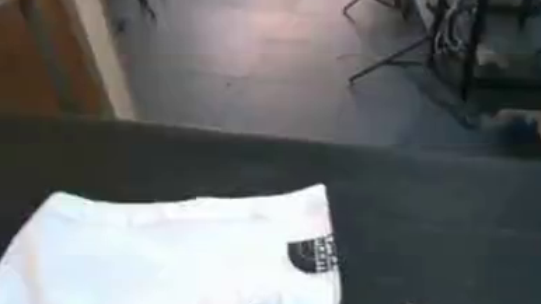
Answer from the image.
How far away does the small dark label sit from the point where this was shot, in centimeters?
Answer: 25.7 centimetres
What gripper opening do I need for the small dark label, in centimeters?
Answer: 2.6 centimetres
